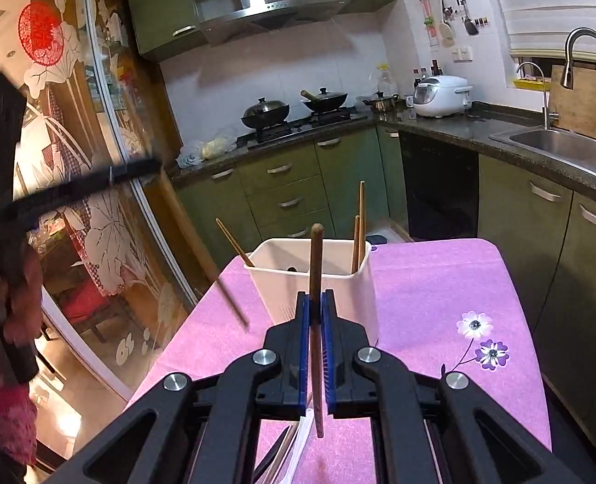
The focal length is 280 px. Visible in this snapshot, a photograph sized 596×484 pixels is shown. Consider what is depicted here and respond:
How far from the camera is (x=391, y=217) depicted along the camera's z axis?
1.888 meters

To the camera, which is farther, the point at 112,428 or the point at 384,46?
the point at 384,46

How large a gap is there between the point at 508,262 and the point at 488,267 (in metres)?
0.563

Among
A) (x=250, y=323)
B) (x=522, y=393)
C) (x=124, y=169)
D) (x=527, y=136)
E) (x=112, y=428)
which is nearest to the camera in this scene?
(x=112, y=428)

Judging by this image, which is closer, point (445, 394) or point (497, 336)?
point (445, 394)

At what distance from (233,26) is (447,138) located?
1430 mm

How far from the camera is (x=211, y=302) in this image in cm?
55.2

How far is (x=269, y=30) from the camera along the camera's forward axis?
5.378ft

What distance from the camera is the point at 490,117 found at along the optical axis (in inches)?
41.78

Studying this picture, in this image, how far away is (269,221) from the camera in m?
1.770

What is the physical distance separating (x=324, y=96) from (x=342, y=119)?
19.4cm

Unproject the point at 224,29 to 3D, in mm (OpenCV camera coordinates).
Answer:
(-477, -1324, 1366)

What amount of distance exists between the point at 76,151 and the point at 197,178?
2.865 feet

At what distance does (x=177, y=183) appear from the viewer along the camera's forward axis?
5.107 ft

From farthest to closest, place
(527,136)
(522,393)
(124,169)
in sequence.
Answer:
(527,136), (522,393), (124,169)

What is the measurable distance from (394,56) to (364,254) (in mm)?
2152

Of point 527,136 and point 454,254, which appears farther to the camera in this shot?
point 527,136

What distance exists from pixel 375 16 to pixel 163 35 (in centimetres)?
161.7

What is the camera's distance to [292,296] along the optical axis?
1.061ft

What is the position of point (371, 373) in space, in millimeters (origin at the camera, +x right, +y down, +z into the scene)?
(21, 38, 73)

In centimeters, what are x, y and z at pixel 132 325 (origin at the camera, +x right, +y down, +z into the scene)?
(-57.7, 29.1, 83.8)

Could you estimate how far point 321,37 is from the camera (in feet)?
5.731

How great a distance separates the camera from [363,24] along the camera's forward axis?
1.723m
